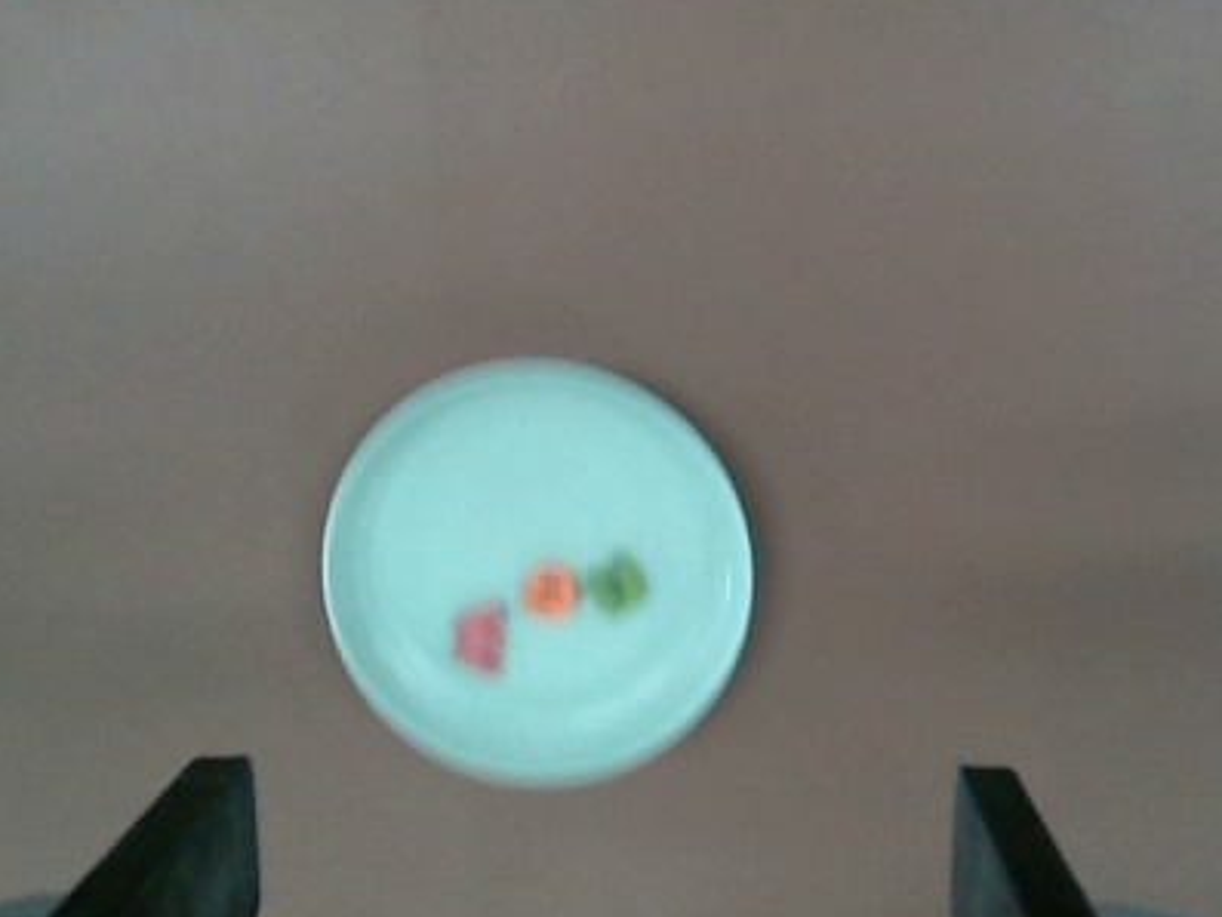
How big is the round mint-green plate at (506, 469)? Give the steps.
Physical size ≈ 20.5 cm
Opposite edges: (537, 361), (537, 786)
Apparent size = 786 − 361 = 425 px
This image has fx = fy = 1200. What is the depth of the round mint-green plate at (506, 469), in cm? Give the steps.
Depth = focal length × physical size ÷ apparent size = 1200 × 20.5 ÷ 425 = 57.9 cm
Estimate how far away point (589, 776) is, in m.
0.588
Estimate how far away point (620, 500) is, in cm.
56.2
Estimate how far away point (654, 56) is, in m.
0.535
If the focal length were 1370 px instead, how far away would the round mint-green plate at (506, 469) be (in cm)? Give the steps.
Depth = focal length × physical size ÷ apparent size = 1370 × 20.5 ÷ 425 = 66.1 cm
